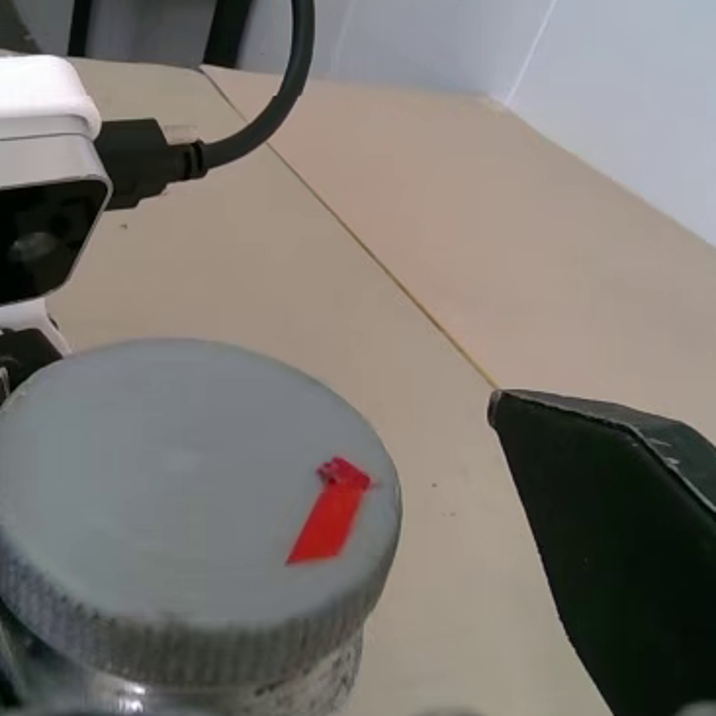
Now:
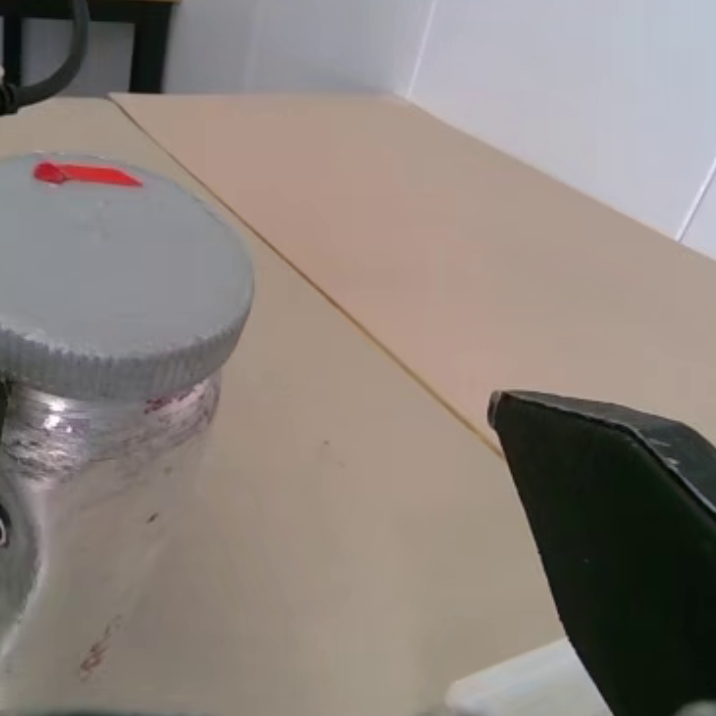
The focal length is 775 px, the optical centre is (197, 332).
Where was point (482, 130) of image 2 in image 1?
[584, 149]
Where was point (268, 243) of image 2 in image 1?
[361, 249]
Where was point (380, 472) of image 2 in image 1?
[482, 527]
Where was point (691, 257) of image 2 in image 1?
out of view
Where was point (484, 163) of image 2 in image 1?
[582, 185]
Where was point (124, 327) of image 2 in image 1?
moved
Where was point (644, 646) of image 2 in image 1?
on the gripper
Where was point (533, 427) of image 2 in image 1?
on the gripper
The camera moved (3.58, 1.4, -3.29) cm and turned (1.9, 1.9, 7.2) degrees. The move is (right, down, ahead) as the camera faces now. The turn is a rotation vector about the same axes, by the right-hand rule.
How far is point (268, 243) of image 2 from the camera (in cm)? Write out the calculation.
Match in image 1: (361, 249)
Lens distortion: small
Without the rotation = (361, 249) rotated by (-1.9, -1.9, -7.2) degrees = (324, 257)
Disparity in x = 324 − 268 = 56 px
Pixels from centre = 324 − 197 = 127 px
Depth = (focal length × move right − pixels from centre × move ahead) / disparity = (775 × 3.58 − 127 × (-3.29)) / 56 = (2774.5 − (-417.83)) / 56 = 3192.33 / 56 = 57.0 cm
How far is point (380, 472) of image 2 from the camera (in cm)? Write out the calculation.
Match in image 1: (482, 527)
Lens distortion: small
Without the rotation = (482, 527) rotated by (-1.9, -1.9, -7.2) degrees = (479, 516)
Disparity in x = 479 − 380 = 99 px
Pixels from centre = 479 − 197 = 282 px
Depth = (focal length × move right − pixels from centre × move ahead) / disparity = (775 × 3.58 − 282 × (-3.29)) / 99 = (2774.5 − (-927.78)) / 99 = 3702.28 / 99 = 37.4 cm
